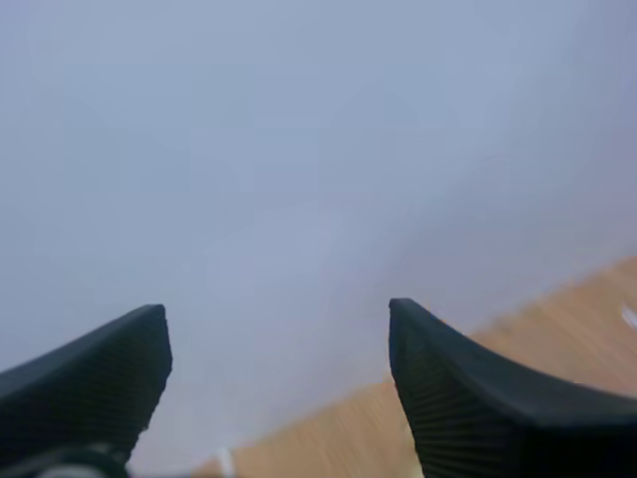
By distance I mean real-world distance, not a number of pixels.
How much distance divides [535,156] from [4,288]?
39.6 cm

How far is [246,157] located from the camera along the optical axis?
246mm

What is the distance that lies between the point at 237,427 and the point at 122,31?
362 millimetres

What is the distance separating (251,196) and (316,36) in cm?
10.6

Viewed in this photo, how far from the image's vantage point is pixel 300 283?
31.8 cm

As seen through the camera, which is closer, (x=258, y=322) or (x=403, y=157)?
(x=403, y=157)

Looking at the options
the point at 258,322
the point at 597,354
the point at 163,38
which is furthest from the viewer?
the point at 597,354

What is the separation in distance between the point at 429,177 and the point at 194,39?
0.608 feet

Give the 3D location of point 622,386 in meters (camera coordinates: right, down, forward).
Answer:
(0.282, 0.137, 0.357)

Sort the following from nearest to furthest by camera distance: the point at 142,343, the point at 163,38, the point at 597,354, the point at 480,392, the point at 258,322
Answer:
the point at 480,392 < the point at 142,343 < the point at 163,38 < the point at 258,322 < the point at 597,354

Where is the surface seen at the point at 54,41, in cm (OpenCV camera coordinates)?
(-12.7, -9.5, 18.6)

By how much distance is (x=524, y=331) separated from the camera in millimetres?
430

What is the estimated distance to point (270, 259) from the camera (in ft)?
0.972

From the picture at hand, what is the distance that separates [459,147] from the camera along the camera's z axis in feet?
0.941

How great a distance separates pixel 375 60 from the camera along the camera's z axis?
0.234 metres

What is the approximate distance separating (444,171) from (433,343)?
0.235 metres

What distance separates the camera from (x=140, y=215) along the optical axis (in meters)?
0.248

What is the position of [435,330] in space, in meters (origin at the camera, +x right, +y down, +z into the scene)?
(0.028, 0.022, 0.091)

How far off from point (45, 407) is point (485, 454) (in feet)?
0.249

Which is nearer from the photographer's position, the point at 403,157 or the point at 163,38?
the point at 163,38

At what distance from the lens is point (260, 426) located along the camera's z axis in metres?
0.409

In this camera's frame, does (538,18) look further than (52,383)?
Yes

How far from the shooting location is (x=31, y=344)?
0.915ft
